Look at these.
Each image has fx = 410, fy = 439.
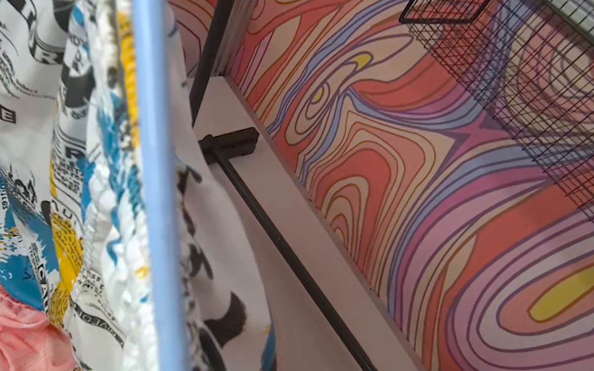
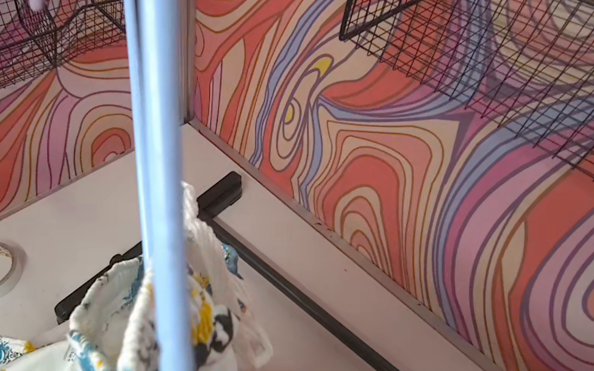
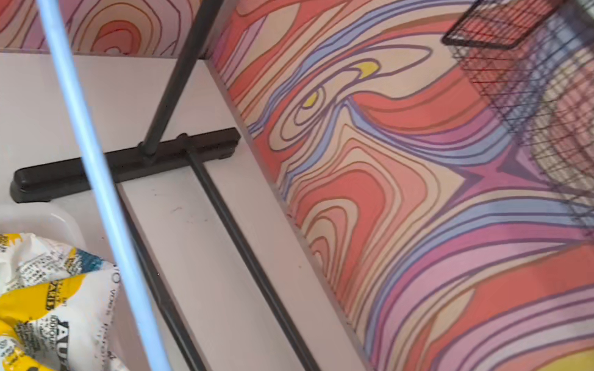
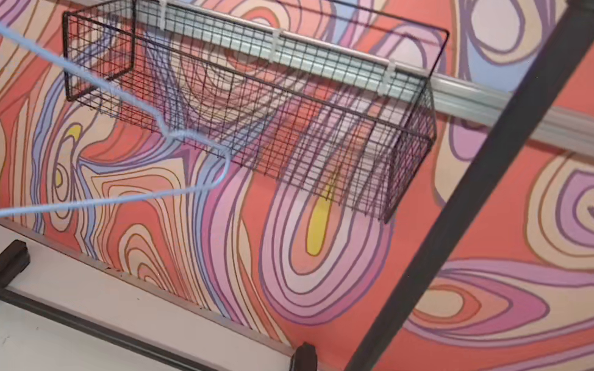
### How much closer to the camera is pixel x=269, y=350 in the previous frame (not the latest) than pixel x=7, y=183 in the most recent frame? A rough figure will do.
15 cm

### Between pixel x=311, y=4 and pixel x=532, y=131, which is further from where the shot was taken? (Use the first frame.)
pixel x=311, y=4

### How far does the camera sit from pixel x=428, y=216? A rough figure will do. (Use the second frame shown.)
64 cm

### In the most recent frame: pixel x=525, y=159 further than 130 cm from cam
no

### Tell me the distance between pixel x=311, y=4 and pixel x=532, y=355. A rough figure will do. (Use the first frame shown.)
64 cm

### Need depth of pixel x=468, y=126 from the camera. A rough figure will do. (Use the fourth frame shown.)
56 cm

